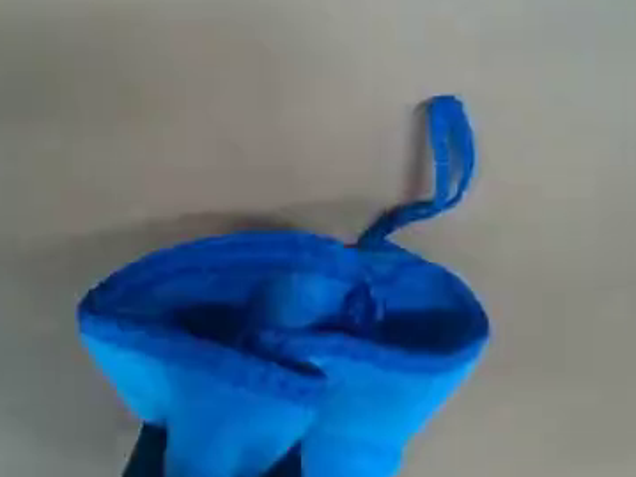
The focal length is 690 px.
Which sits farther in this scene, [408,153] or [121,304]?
[408,153]

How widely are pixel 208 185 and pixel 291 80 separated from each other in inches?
1.37

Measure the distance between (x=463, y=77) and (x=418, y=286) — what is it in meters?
0.06

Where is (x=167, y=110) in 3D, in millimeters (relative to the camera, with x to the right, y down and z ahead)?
(-39, -33, 173)

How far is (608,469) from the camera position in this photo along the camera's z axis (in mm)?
233

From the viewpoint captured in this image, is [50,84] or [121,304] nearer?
[121,304]

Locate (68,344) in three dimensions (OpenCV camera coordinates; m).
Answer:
(-0.073, 0.031, 0.194)

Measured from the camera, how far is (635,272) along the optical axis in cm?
20.6

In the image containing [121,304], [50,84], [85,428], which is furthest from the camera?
[85,428]

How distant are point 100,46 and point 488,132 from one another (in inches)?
4.01

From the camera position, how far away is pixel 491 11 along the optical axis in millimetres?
173

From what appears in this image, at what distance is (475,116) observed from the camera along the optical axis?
0.18 m

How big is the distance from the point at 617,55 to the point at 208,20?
0.343ft

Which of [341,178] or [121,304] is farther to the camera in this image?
[341,178]

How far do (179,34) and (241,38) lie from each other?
15mm

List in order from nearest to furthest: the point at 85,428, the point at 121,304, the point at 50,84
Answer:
the point at 121,304, the point at 50,84, the point at 85,428

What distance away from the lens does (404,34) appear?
0.17 meters

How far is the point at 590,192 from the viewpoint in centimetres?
19.4

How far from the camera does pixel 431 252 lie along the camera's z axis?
19.5cm

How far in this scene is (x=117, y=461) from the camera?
0.692ft

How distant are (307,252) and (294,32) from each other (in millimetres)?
55

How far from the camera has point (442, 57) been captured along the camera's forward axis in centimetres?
17.6

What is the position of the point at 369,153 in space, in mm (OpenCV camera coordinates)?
(13, -22, 183)
